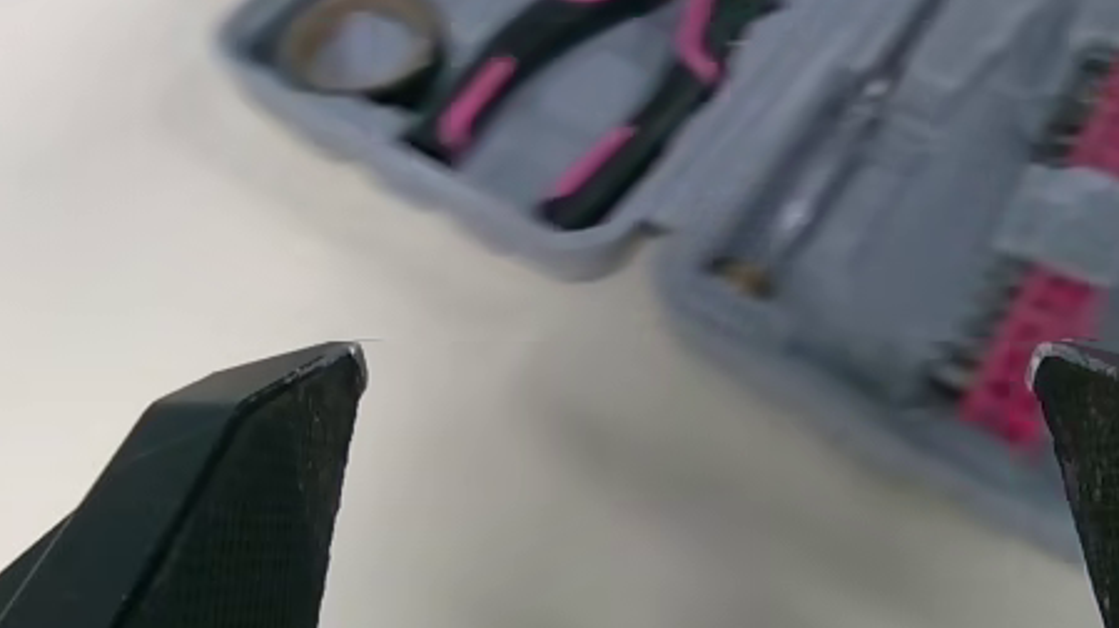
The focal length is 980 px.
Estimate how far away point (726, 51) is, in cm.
25.0
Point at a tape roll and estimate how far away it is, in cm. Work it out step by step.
Position in the image: (357, 38)
Edges: (281, 25), (445, 53)
Span in pixels = sqrt((445 - 281)^2 + (53 - 25)^2) = 166 px
True span ≈ 4.5 cm
Depth = focal length * true span / span in pixels = 980 * 4.5 / 166 = 26.6 cm
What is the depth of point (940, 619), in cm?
18.5
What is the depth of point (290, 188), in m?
0.24
